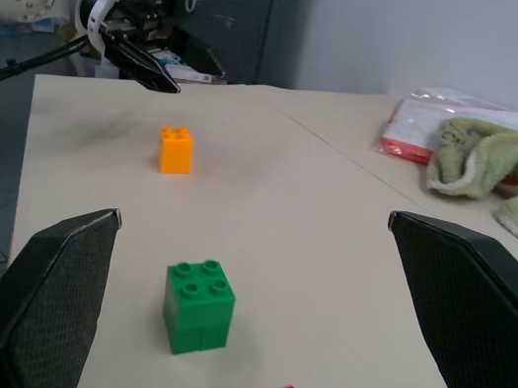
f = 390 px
To touch the orange cube @ (177, 149), would the camera have to travel farther than the green cube @ (199, 306) is from it?
=> yes
If you convert top-origin pixel y to y-up coordinates using y' = height - y, which has the larger y', the green cube @ (199, 306) or the orange cube @ (177, 149)?
=> the orange cube
